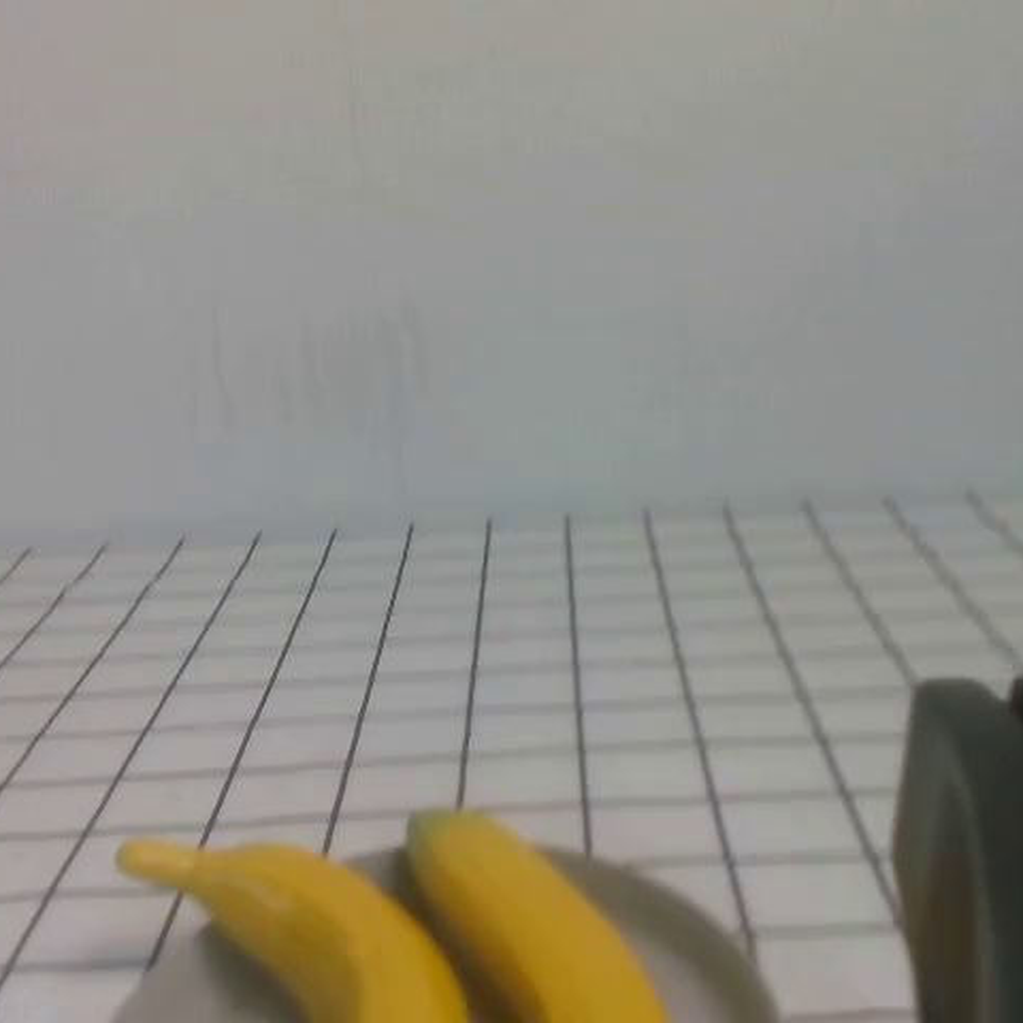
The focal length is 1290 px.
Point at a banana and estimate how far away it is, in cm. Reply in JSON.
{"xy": [563, 968], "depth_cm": 34.4}
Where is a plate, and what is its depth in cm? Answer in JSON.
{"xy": [203, 981], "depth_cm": 40.9}
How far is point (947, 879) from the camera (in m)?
0.10
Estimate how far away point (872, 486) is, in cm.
81.9
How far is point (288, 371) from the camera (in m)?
0.78
